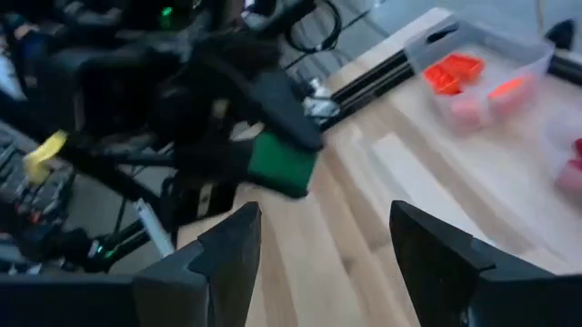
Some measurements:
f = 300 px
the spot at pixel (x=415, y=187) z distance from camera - 44 cm
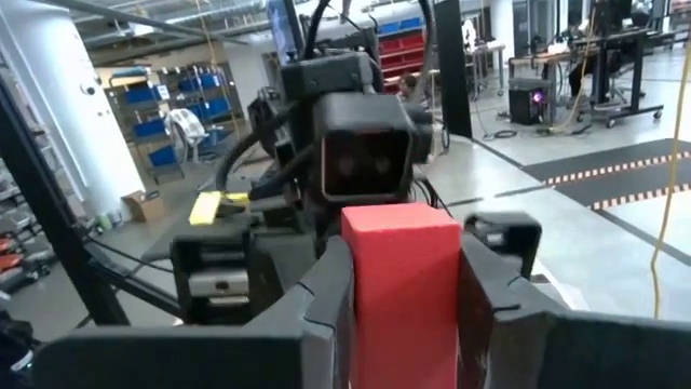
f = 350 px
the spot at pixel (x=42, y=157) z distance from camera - 48 cm
